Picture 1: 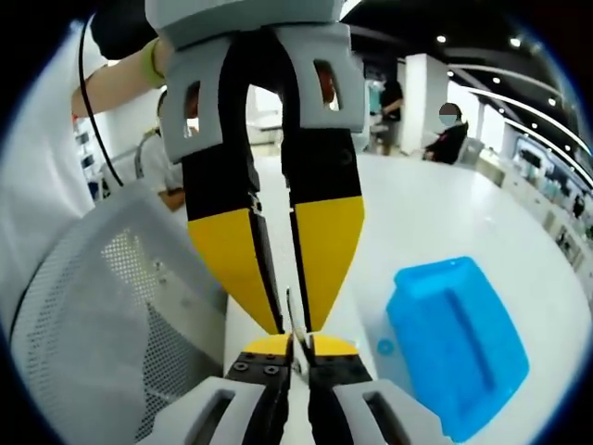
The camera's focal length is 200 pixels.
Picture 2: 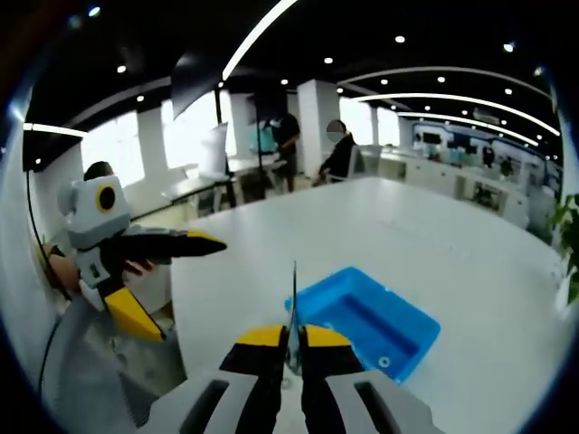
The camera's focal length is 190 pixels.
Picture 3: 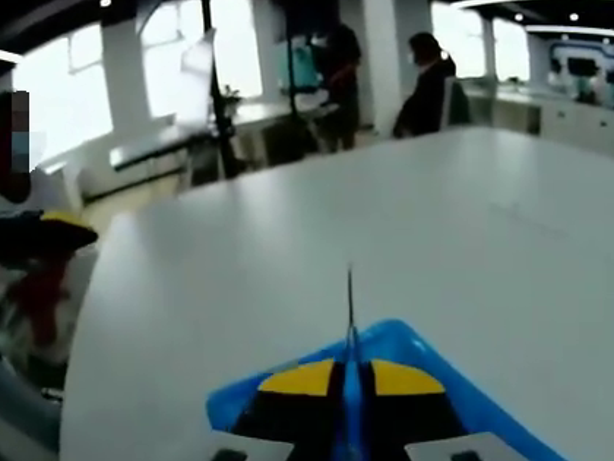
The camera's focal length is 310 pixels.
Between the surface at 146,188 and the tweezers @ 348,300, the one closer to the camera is the tweezers @ 348,300.
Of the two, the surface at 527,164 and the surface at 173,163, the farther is the surface at 173,163.
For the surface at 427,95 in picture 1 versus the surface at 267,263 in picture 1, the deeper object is the surface at 427,95 in picture 1.
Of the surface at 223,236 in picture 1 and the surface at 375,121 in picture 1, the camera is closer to the surface at 223,236 in picture 1.
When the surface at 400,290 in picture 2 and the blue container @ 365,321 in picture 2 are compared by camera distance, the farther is the surface at 400,290 in picture 2.
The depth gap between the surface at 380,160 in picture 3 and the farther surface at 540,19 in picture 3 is 2.762 m.
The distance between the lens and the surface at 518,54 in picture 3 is 4.046 m.
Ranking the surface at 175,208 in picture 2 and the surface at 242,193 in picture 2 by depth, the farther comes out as the surface at 175,208 in picture 2.
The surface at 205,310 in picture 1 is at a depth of 0.184 m.
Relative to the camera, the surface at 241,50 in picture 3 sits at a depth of 3.392 m.
